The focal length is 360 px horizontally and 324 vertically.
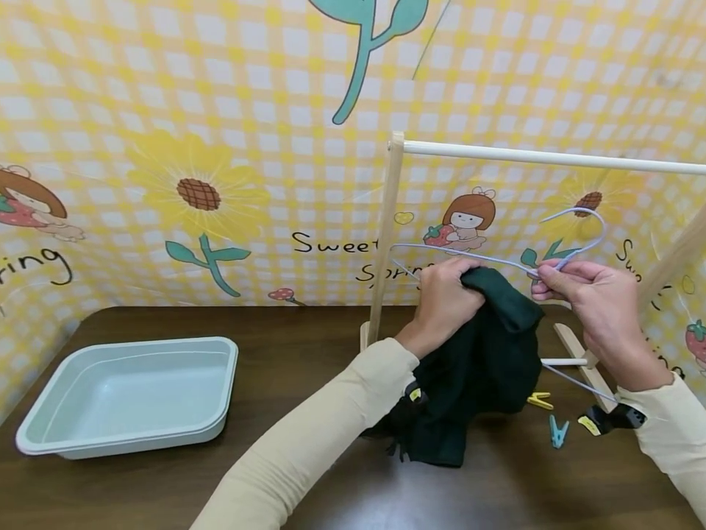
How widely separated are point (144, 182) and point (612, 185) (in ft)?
2.390

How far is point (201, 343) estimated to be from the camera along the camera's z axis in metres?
0.592

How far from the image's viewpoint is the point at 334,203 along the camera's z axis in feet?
1.748

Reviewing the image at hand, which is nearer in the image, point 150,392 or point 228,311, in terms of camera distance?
point 150,392

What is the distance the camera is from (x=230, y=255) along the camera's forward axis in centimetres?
63.7

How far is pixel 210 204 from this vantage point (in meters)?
0.549

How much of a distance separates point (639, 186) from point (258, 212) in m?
0.639

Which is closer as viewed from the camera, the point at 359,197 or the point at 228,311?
the point at 359,197

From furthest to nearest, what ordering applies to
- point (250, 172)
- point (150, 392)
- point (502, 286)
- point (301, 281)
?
1. point (301, 281)
2. point (150, 392)
3. point (250, 172)
4. point (502, 286)

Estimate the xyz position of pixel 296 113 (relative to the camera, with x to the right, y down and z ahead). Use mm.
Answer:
(-63, -194, 431)

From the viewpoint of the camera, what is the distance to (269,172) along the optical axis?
1.619 ft

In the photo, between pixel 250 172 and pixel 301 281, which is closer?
pixel 250 172

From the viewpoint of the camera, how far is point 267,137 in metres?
0.455

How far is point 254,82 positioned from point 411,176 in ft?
0.751

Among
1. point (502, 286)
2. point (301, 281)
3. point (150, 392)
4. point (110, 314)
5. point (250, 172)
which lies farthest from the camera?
point (110, 314)

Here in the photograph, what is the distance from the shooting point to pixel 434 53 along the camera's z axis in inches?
15.43

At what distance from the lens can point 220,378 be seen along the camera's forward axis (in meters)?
0.551

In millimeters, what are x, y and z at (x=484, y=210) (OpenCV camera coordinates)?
(221, -102, 578)

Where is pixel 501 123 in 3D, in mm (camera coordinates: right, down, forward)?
(206, -217, 471)

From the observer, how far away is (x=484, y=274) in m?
0.422

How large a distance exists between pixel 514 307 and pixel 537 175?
0.897 feet

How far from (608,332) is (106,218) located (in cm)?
66.9

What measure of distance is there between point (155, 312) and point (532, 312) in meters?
0.719
